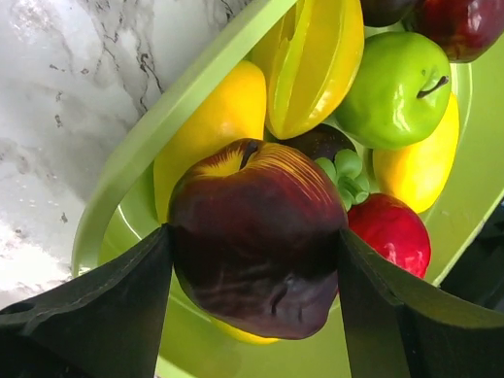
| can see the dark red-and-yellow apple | yes |
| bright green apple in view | yes |
